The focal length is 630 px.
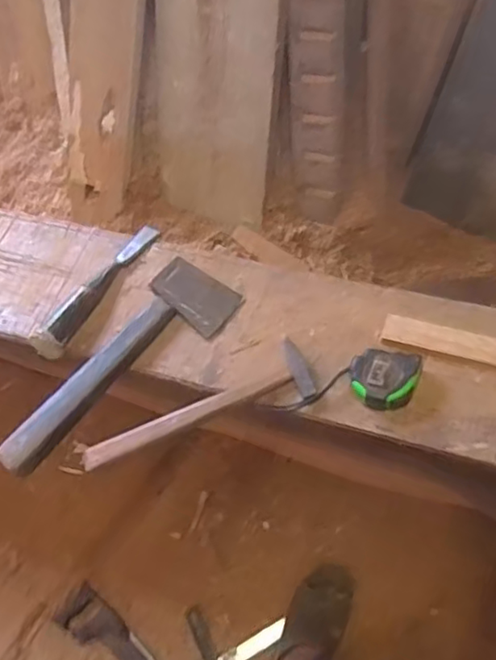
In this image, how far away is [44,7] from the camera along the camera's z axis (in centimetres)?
138.6

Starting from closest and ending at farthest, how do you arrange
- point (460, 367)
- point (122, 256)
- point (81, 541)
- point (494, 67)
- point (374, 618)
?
1. point (460, 367)
2. point (122, 256)
3. point (494, 67)
4. point (374, 618)
5. point (81, 541)

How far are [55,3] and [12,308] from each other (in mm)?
839

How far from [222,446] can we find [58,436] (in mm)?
671

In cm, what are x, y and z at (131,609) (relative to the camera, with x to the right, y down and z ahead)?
(-23.2, 56.5, 135.2)

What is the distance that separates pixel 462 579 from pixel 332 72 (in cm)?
102.0

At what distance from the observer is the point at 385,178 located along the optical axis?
4.628 ft

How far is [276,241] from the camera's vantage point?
139.5 cm

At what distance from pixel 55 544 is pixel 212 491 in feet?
1.159

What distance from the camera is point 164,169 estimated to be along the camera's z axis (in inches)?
57.57

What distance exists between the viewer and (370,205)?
4.533 feet

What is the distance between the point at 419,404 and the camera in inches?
29.29

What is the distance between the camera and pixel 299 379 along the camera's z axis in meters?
0.769

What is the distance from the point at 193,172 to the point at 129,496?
734mm

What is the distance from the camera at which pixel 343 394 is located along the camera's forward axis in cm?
75.5

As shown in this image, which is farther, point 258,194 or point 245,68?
point 258,194

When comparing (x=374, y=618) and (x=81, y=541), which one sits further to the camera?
(x=81, y=541)

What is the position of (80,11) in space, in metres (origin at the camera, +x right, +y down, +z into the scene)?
(-0.342, -0.649, 1.258)

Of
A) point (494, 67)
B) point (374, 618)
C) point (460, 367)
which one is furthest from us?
point (374, 618)

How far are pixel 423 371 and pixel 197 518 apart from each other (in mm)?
805

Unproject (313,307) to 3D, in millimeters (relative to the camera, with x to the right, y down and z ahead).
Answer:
(88, -31, 836)

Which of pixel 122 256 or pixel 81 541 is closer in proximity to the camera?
pixel 122 256

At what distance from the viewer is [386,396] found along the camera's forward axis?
2.358 feet
